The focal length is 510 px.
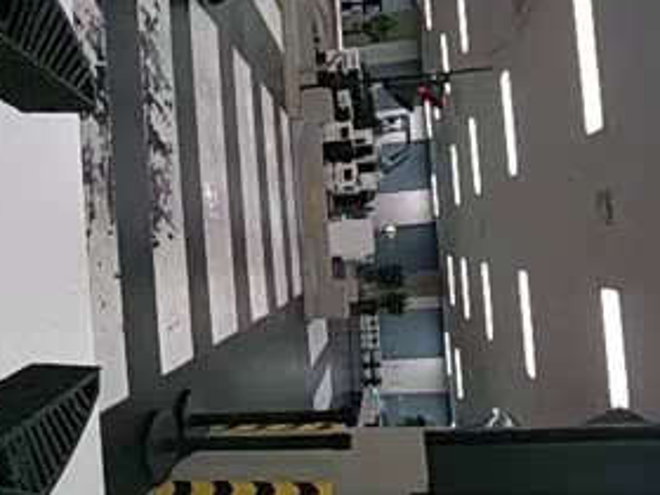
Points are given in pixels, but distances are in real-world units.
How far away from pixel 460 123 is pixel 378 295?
613.7 centimetres

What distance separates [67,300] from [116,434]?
5.535 feet

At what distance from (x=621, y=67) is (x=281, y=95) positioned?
11.949 feet

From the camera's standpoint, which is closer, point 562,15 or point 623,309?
point 623,309

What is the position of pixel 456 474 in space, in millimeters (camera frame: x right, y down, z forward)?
(344, 631, 1464)

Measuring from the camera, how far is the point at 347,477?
2328mm

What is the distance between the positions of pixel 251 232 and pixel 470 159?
586.0cm

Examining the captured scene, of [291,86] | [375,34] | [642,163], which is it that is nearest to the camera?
[642,163]

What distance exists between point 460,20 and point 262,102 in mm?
5234

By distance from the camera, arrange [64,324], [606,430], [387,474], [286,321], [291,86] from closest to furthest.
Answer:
1. [64,324]
2. [606,430]
3. [387,474]
4. [286,321]
5. [291,86]

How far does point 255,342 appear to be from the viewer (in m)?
4.125

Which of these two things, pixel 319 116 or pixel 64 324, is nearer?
pixel 64 324

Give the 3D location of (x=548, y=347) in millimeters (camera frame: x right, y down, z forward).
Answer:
(2278, 1055, 5635)

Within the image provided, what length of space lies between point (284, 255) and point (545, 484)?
14.158 ft

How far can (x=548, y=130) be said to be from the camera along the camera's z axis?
508.2cm

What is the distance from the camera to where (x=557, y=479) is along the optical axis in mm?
1429

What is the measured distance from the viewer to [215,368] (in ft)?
10.361

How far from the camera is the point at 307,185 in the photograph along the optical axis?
7282mm

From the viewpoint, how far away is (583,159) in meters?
4.261

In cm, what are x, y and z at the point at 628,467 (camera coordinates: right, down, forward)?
(77.6, 57.8, 142.3)

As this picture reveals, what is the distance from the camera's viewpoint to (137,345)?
86.59 inches

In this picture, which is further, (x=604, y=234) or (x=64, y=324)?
(x=604, y=234)

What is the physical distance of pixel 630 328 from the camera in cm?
367.8
